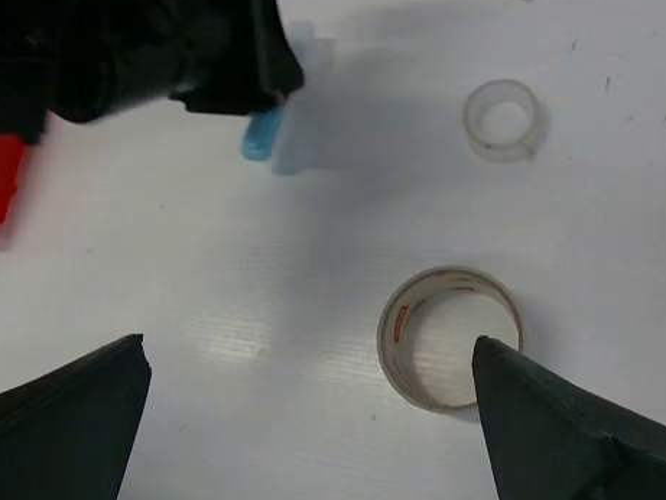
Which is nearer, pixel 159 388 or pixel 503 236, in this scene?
pixel 503 236

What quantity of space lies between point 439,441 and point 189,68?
0.257 m

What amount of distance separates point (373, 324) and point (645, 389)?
0.167m

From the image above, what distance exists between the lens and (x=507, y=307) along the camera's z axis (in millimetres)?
332

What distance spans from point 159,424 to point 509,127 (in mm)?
327

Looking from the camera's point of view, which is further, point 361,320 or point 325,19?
point 325,19

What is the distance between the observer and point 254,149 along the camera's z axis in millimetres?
418

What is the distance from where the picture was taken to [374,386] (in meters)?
0.370

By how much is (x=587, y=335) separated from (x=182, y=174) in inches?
12.92

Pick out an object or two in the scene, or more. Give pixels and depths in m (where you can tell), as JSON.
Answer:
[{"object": "large tape roll", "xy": [450, 338], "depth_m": 0.362}, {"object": "small clear tape roll", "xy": [503, 120]}]

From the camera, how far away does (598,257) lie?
347mm

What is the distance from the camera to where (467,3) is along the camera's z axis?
426 mm

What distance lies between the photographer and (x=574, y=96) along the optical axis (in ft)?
1.247

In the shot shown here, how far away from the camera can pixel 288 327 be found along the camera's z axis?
1.319 ft

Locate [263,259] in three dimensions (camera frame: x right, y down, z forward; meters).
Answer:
(-0.052, 0.007, 0.423)

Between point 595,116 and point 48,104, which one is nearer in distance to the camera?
point 48,104

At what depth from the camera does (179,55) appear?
0.884 feet

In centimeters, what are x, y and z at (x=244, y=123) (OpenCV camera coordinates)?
(-7.2, -10.2, 46.4)
